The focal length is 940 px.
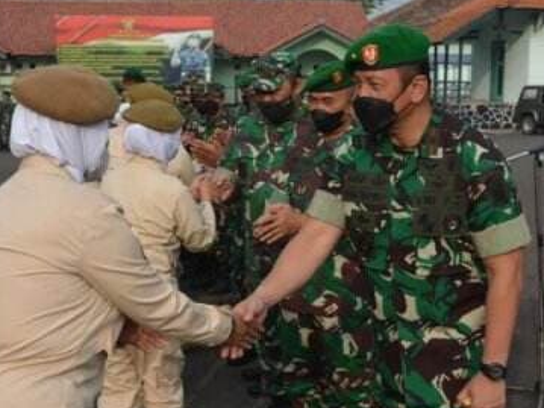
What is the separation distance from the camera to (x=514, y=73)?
122 feet

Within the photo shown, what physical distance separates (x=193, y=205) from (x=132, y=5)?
35.4 metres

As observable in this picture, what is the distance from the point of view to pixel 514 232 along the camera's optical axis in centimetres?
257

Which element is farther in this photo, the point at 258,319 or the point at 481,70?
the point at 481,70

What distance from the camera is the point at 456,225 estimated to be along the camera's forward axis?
262cm

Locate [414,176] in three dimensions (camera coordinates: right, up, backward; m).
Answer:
(0.41, 0.08, -2.68)

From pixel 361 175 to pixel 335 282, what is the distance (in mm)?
1265

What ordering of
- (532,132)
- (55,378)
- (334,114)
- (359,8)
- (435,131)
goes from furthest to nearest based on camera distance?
(359,8) > (532,132) > (334,114) > (435,131) > (55,378)

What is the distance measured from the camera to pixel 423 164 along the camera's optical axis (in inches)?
105

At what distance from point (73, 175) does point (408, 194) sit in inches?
36.9

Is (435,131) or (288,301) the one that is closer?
(435,131)

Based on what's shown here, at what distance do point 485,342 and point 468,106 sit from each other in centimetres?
3399

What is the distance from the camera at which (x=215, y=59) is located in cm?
3509

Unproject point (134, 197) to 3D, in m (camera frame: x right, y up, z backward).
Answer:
(-0.62, 0.03, -4.21)

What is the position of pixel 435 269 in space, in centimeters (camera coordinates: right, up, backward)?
(47, -19, -266)

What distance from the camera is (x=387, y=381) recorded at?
9.25 ft

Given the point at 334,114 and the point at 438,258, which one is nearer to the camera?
the point at 438,258

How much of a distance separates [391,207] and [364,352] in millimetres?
1356

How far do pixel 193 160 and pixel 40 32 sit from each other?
3138 cm

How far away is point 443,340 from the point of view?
268 cm

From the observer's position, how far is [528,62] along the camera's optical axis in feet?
118

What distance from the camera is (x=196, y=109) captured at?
8259 mm

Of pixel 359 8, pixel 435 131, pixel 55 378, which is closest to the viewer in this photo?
pixel 55 378
